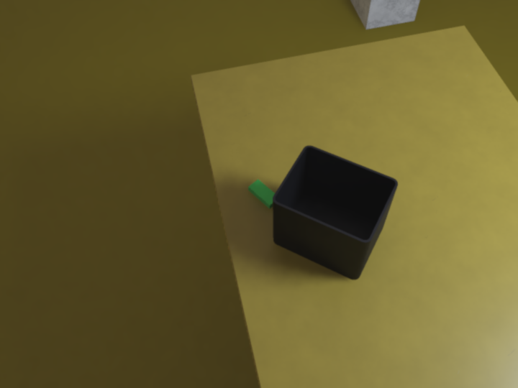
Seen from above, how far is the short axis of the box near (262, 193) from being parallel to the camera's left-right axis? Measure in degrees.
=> 41
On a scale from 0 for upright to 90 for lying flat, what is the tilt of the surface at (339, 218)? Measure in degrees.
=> 90
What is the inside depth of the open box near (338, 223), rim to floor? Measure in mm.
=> 145
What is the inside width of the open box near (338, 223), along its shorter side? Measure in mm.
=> 135
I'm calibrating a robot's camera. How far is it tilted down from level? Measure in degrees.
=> 57
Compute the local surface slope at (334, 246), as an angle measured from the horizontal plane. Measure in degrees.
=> 90
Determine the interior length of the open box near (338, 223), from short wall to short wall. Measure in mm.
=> 174
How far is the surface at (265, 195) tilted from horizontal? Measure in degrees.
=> 1
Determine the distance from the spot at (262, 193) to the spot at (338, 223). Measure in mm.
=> 167
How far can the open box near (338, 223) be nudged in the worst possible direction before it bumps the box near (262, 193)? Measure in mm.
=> 29
